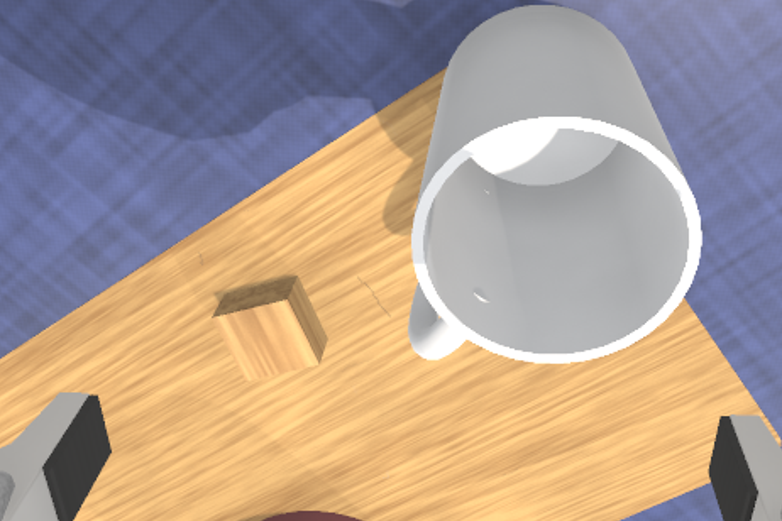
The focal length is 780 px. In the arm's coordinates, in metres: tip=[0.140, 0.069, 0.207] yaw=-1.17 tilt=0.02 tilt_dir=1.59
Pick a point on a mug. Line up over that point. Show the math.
Mug: pixel (547, 200)
Going straight down, the gripper lands at: (460, 89)
Error right in the picture ≈ 0.033 m
Error up in the picture ≈ -0.038 m
Picture right, in the arm's axes = (cos(yaw), sin(yaw)) = (cos(-1.17), sin(-1.17)) = (0.390, -0.921)
Picture up, in the arm's axes = (-sin(yaw), cos(yaw)) = (0.921, 0.390)
Move = error right * picture right + error up * picture up = 0.033 * (0.390, -0.921) + (-0.038) * (0.921, 0.390) = (-0.022, -0.045) m
New position = tip + move = (0.140, 0.069) + (-0.022, -0.045) = (0.118, 0.024) m
Length of the move = sqrt((-0.022)^2 + (-0.045)^2) = 0.050 m
Lined up before the move (within 0.02 m)? 0.050 >= 0.02, so no
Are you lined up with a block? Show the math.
Block: pixel (271, 329)
Going straight down, the gripper lands at: (460, 89)
Error right in the picture ≈ -0.075 m
Error up in the picture ≈ -0.102 m
Picture right, in the arm's axes = (cos(yaw), sin(yaw)) = (cos(-1.17), sin(-1.17)) = (0.390, -0.921)
Picture up, in the arm's axes = (-sin(yaw), cos(yaw)) = (0.921, 0.390)
Move = error right * picture right + error up * picture up = -0.075 * (0.390, -0.921) + (-0.102) * (0.921, 0.390) = (-0.123, 0.029) m
New position = tip + move = (0.140, 0.069) + (-0.123, 0.029) = (0.017, 0.098) m
Length of the move = sqrt((-0.123)^2 + 0.029^2) = 0.126 m
Lined up (within 0.02 m)? 0.126 >= 0.02, so no
